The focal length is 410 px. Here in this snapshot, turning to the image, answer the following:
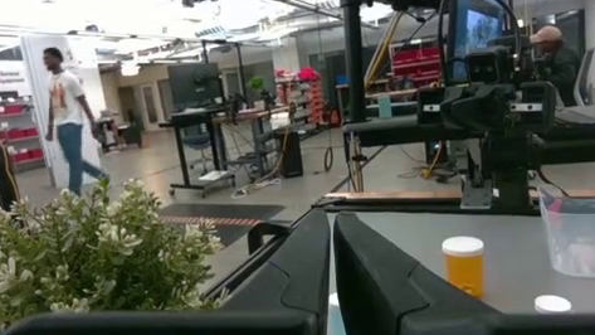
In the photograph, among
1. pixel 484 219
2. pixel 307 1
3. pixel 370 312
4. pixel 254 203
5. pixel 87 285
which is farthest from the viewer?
pixel 307 1

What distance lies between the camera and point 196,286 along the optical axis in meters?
0.271

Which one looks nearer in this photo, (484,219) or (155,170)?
(484,219)

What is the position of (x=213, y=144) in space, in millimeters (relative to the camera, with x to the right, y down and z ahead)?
(-832, -231, 4005)

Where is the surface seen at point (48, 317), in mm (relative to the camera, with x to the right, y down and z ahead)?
(-22, 13, 36)

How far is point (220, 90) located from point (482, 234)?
11.995 feet

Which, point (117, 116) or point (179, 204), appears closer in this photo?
point (179, 204)

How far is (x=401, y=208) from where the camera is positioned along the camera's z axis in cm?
66.5

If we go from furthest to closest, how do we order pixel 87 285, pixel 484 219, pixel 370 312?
pixel 484 219 → pixel 87 285 → pixel 370 312

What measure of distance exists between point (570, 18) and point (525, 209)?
411.0cm

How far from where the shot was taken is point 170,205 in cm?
346.7

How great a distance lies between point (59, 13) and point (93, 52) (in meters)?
0.478

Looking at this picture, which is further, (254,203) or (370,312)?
(254,203)

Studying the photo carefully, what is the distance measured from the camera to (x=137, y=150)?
4725mm

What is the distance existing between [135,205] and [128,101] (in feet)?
15.384

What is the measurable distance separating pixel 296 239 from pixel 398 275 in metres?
0.024

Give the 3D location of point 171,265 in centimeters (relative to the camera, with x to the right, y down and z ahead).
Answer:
(-8.0, 6.2, 25.8)

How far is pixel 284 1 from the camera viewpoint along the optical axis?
14.189 ft

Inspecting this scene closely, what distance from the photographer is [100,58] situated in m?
4.318

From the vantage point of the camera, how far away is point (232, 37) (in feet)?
14.851

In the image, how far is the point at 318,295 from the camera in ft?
0.207

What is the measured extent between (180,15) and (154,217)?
4.608 m

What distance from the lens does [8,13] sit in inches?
152.22
